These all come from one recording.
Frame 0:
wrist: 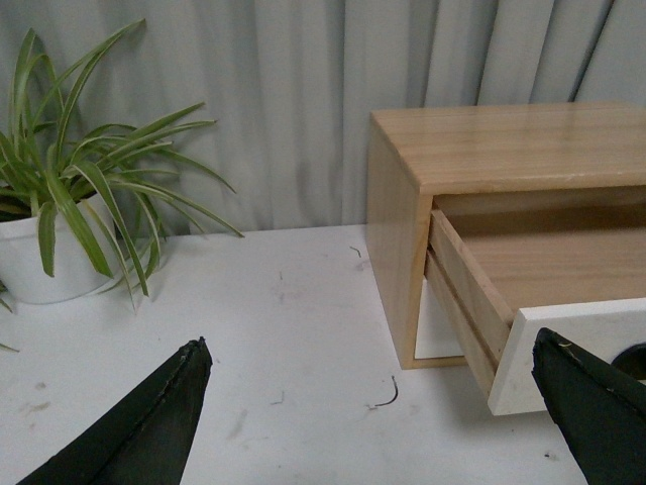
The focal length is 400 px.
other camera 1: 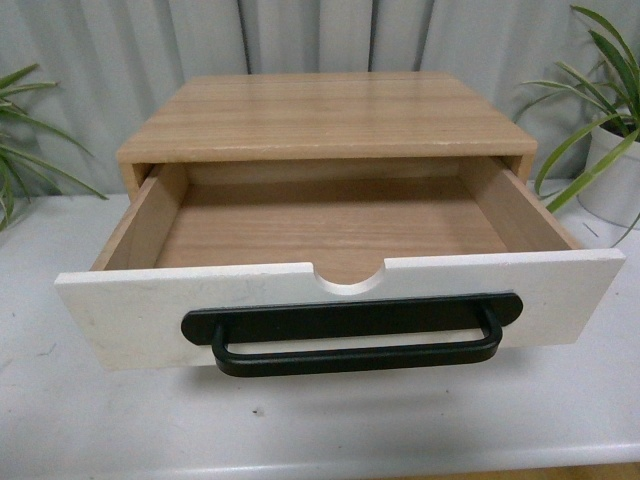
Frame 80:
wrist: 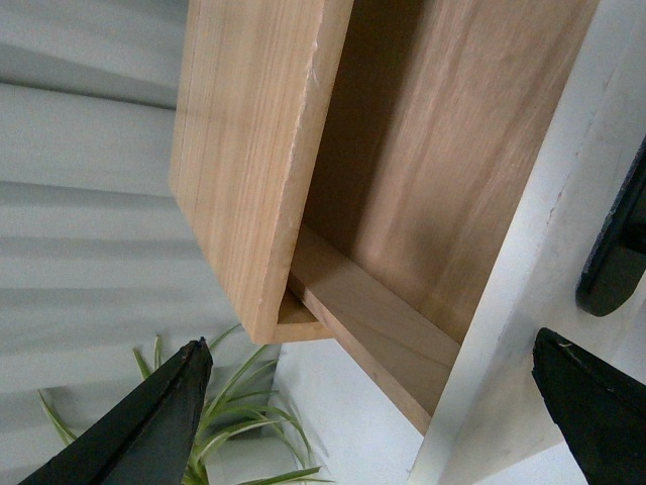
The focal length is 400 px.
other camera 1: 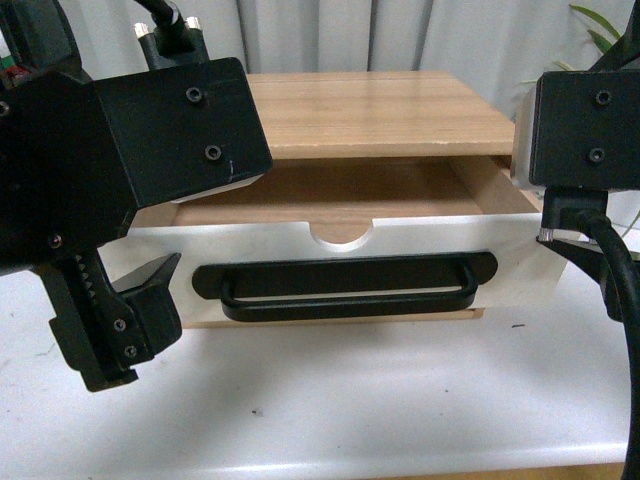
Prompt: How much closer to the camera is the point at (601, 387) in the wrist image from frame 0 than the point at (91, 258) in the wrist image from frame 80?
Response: 35.4cm

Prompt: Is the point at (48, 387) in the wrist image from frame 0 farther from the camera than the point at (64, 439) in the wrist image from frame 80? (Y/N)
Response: N

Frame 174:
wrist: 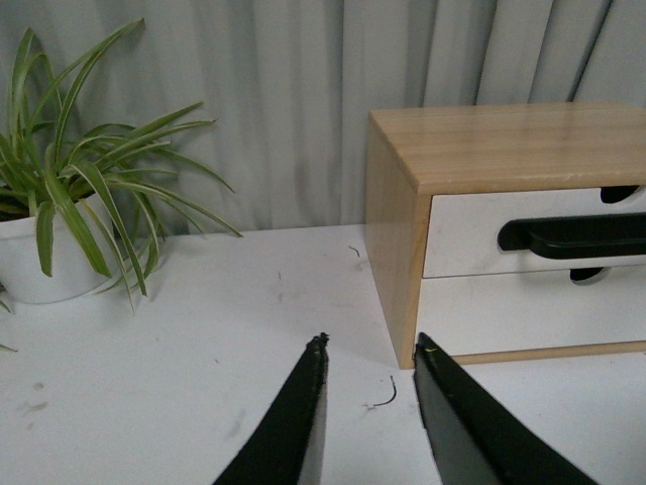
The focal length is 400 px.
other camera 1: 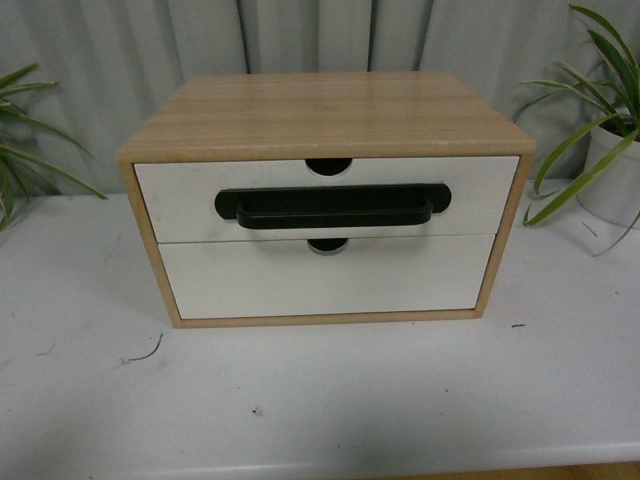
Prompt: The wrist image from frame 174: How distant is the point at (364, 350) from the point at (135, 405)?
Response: 23.8cm

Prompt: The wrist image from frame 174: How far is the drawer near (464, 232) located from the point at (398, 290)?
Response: 9.7cm

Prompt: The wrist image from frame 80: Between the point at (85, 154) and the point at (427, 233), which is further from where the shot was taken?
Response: the point at (85, 154)

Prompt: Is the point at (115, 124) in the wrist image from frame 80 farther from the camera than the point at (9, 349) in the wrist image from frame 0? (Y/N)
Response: N

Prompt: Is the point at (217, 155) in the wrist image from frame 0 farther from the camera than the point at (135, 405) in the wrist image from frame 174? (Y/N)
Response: Y

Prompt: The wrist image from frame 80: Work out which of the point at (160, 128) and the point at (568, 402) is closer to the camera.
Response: the point at (568, 402)

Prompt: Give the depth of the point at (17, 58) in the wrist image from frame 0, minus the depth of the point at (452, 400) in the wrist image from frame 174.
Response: 43.3cm

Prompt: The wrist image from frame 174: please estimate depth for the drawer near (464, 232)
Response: 33.2cm

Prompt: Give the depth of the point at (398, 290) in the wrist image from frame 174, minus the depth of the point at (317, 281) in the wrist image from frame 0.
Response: -15.3cm

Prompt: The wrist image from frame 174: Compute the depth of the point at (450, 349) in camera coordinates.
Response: 40.2cm

